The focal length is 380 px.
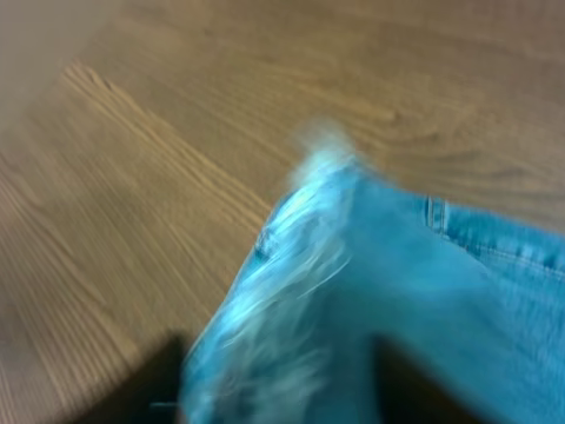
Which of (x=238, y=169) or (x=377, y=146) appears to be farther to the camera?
(x=238, y=169)

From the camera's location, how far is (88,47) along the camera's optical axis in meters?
0.55

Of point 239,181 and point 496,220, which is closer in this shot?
point 496,220

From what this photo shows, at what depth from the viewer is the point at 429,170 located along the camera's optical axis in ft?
0.93

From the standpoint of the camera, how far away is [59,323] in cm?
35.9

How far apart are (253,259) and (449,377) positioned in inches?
6.12

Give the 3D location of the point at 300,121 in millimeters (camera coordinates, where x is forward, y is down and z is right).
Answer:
(345, -81, 16)

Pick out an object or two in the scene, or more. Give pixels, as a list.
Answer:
- blurred frayed hem (304, 234)

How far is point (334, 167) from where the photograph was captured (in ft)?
1.02

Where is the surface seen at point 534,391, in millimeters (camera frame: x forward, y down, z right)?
(202, 95, 134)

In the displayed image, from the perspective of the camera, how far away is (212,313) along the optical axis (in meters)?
0.30

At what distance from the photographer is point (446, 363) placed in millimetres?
217

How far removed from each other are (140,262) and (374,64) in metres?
0.28

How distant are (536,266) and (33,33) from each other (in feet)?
2.07

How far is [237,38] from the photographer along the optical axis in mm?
428

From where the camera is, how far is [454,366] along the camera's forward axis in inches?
8.50

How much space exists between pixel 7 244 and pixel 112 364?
233 millimetres

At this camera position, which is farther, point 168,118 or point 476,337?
point 168,118
